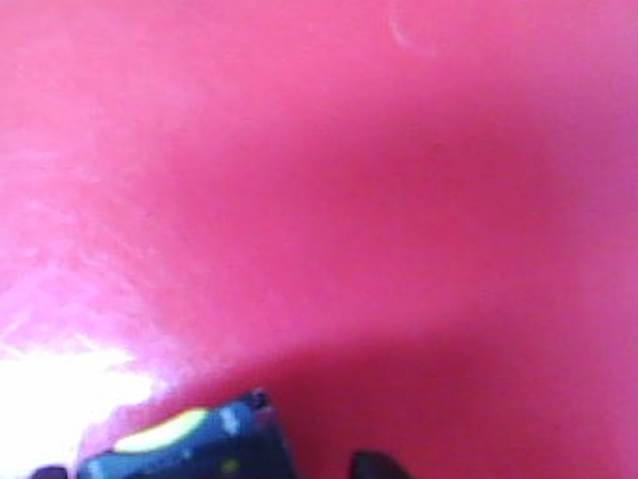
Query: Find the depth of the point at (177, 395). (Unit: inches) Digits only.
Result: 6.3
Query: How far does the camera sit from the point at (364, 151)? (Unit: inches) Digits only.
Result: 6.7
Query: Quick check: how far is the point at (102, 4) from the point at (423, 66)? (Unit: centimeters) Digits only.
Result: 5.9
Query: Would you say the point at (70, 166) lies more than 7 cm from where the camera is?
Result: Yes.
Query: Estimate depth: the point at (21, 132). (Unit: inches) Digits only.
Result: 6.4
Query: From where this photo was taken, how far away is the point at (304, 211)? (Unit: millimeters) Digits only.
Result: 168
